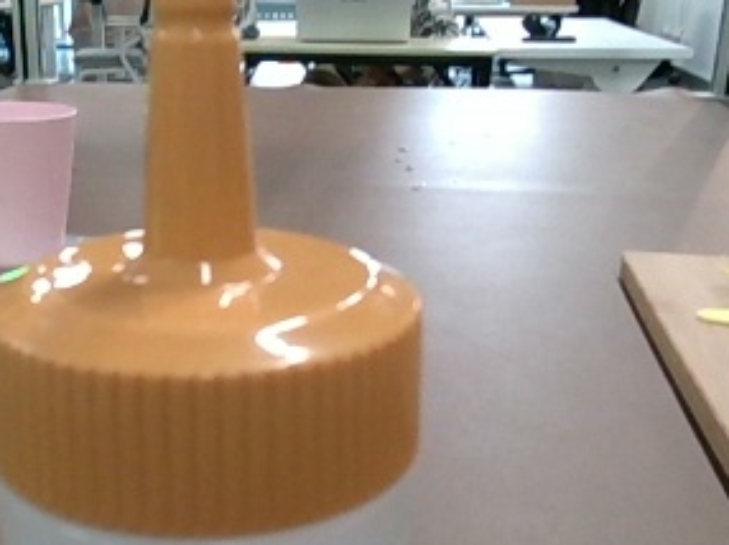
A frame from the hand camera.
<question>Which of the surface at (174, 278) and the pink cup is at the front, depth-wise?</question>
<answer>surface at (174, 278)</answer>
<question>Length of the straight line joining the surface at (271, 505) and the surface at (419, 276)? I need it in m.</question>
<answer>0.60</answer>
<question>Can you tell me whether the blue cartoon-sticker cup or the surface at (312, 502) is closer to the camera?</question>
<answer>No blue cartoon-sticker cup in view.</answer>
